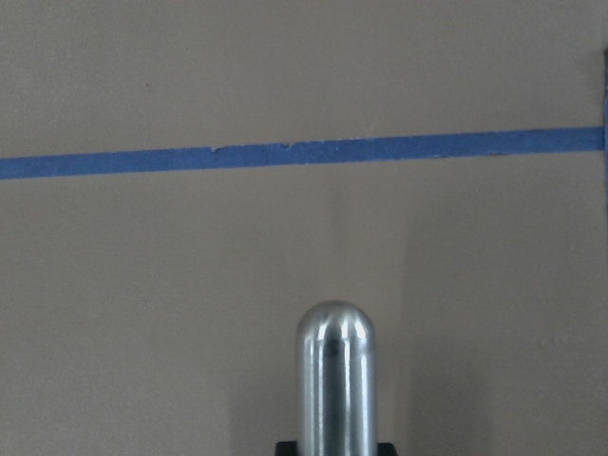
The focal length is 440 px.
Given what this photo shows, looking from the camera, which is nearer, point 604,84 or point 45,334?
point 604,84

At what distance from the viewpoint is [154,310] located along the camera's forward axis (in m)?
0.198

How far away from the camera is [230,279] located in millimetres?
194

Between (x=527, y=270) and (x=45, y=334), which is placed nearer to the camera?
(x=527, y=270)

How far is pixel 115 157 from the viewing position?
0.656 ft

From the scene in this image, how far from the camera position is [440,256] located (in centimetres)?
18.6

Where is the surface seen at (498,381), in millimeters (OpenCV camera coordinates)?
(81, 63, 183)

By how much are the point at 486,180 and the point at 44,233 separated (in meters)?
0.198

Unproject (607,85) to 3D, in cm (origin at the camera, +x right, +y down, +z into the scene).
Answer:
(12.3, -5.9, 17.9)

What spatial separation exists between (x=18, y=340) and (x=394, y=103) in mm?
202

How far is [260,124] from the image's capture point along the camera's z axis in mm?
193

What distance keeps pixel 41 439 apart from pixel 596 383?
0.245m

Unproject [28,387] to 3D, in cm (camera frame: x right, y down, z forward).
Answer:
(-12.9, 7.3, 20.5)

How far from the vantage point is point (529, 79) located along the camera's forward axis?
0.181 meters

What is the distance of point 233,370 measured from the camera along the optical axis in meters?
0.194

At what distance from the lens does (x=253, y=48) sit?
0.193m

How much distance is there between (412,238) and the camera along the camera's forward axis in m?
0.187

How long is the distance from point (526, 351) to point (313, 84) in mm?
144

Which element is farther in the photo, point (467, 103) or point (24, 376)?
point (24, 376)

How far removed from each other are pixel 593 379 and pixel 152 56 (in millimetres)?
233

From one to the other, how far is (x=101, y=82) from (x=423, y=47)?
143 millimetres
